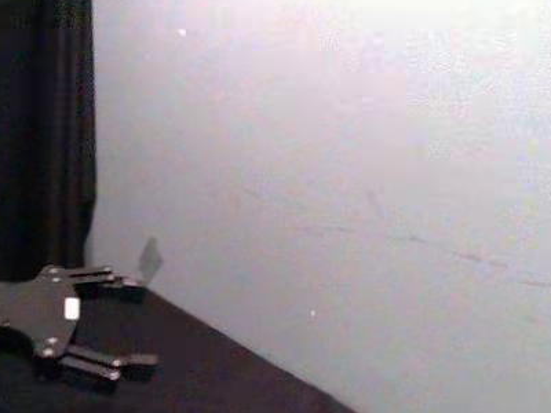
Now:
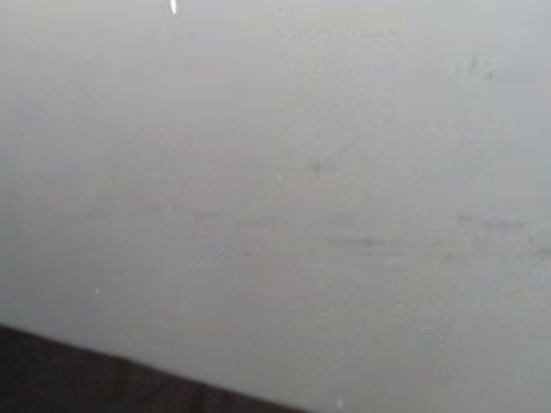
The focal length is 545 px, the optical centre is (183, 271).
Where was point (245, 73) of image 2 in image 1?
out of view
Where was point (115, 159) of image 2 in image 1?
[378, 176]
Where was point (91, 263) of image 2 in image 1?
[315, 282]
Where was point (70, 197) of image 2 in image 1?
[312, 208]
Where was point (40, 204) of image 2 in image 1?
[274, 208]
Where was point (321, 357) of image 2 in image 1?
out of view
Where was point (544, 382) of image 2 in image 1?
out of view
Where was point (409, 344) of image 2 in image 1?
out of view
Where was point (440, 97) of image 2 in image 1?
out of view
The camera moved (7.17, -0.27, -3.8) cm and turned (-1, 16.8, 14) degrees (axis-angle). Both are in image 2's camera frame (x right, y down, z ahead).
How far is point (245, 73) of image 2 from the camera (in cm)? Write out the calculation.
Match in image 1: out of view, so can't triangulate
Estimated depth ≈ 43.7 cm
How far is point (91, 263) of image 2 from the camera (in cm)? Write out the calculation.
Match in image 1: (315, 282)
Lens distortion: small
Without the rotation = (315, 282) rotated by (1, -16.8, -14) degrees = (152, 260)
Shift in x = 152 − 91 = 61 px
Pixels from centre = 152 − 183 = -31 px
Depth = (focal length × move right − pixels from centre × move ahead) / shift = (545 × 7.17 − (-31) × (-3.8)) / 61 = (3907.65 − 117.8) / 61 = 3789.85 / 61 = 62.1 cm
